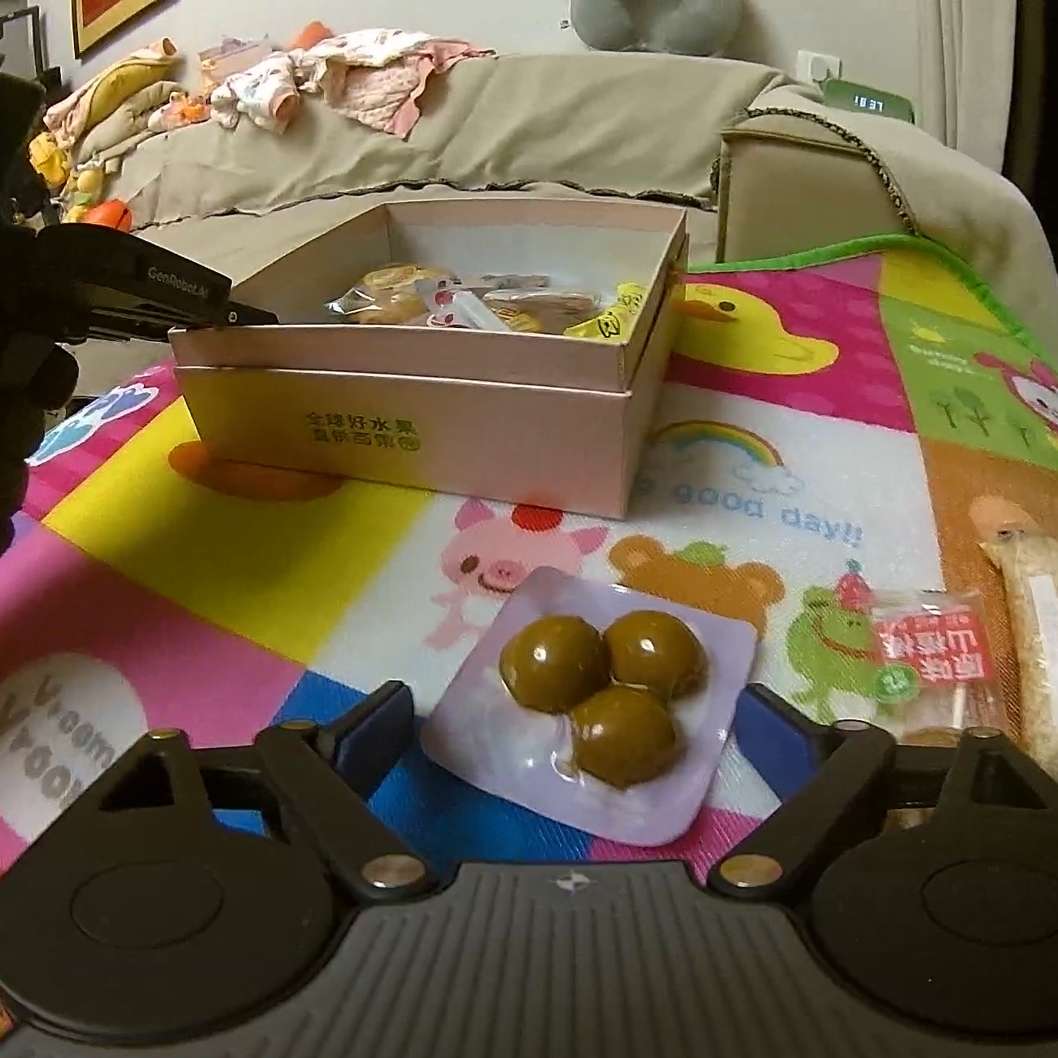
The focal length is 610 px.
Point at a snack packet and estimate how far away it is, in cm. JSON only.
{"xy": [521, 754], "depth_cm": 15.4}
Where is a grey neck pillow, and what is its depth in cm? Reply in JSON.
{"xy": [675, 38], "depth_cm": 81.5}
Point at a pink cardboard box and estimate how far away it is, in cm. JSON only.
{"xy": [544, 420], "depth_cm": 19.6}
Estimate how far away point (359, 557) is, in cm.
20.8
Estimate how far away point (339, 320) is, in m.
0.30
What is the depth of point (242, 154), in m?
1.08
